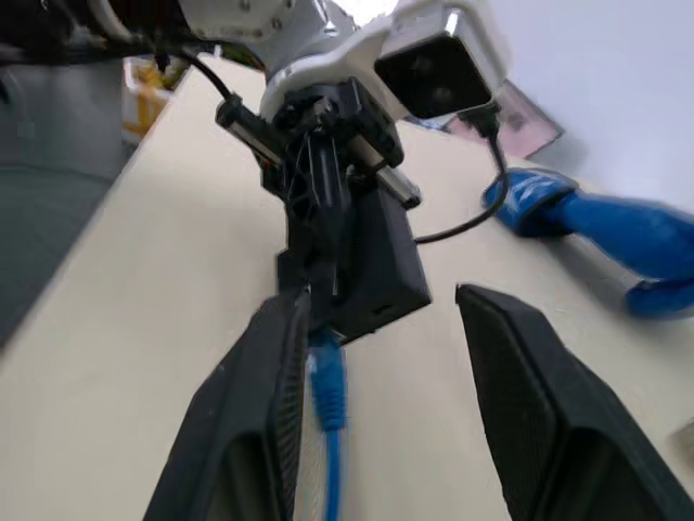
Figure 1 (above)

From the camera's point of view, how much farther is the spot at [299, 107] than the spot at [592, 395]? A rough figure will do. 13 centimeters
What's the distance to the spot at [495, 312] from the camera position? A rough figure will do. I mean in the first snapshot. 8 centimeters
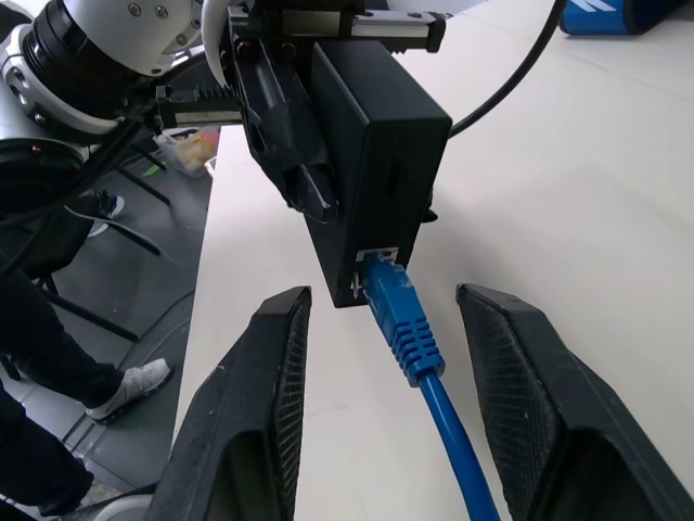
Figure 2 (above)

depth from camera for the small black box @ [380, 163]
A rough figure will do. 10 centimeters
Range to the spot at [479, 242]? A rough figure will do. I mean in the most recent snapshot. 26 centimeters
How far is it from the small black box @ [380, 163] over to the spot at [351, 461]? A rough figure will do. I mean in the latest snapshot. 14 centimeters
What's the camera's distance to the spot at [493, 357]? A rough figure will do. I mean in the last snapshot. 8 centimeters
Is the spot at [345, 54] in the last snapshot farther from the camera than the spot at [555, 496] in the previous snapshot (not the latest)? yep
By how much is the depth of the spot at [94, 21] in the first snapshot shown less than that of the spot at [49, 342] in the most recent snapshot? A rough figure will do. 72 centimeters
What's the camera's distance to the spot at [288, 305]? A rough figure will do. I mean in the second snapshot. 8 centimeters
